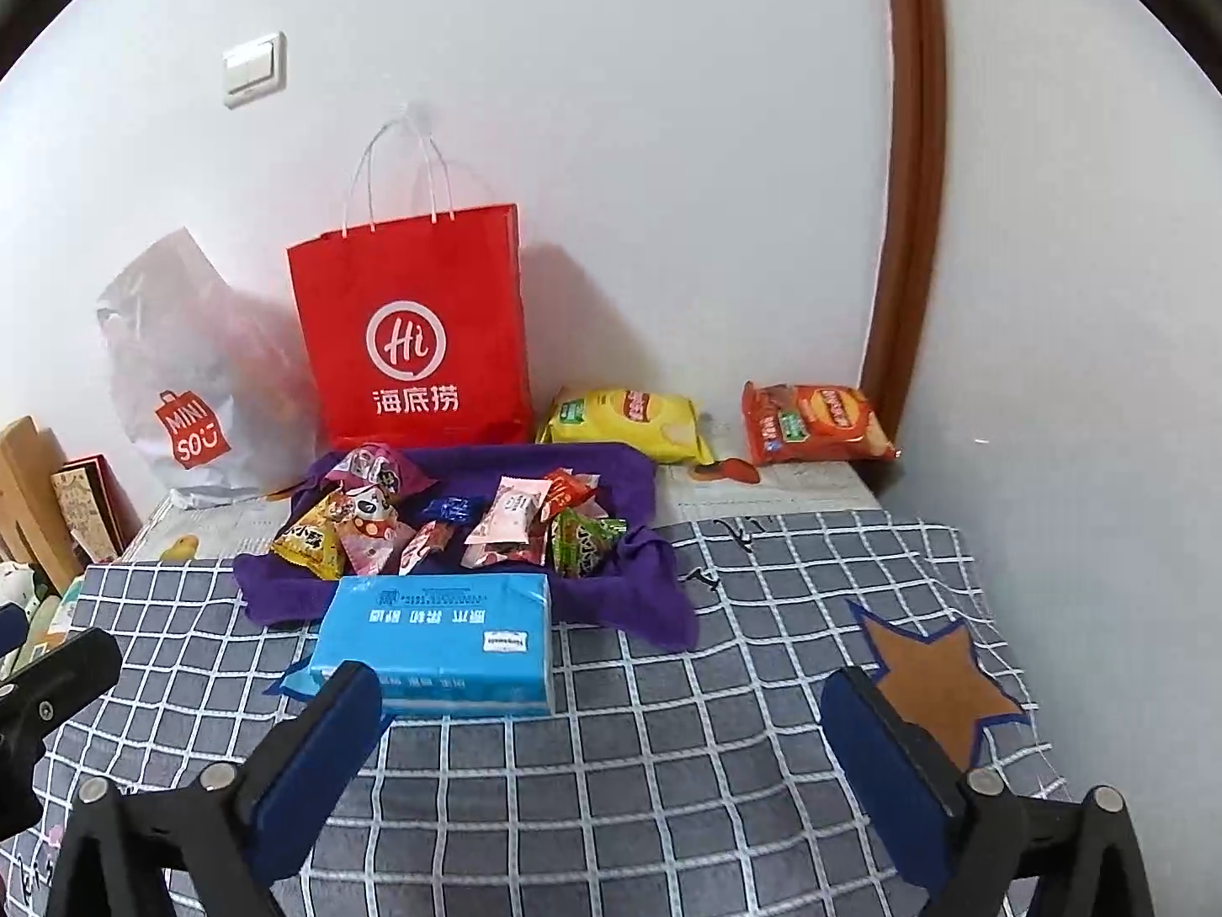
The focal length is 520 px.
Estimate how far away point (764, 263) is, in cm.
55.7
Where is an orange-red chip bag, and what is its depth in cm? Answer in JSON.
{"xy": [790, 423], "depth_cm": 57.4}
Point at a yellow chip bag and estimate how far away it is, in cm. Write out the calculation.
Pixel: (659, 427)
Edges: (549, 414), (699, 432)
Apparent span = sqrt((699 - 549)**2 + (432 - 414)**2) = 151 px
Physical span ~ 16.6 cm
Distance from the camera = focal length * physical span / apparent span = 520 * 16.6 / 151 = 57.2 cm
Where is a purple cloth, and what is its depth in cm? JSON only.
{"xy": [635, 594], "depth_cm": 37.2}
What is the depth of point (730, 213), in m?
0.519
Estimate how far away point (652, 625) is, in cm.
37.3
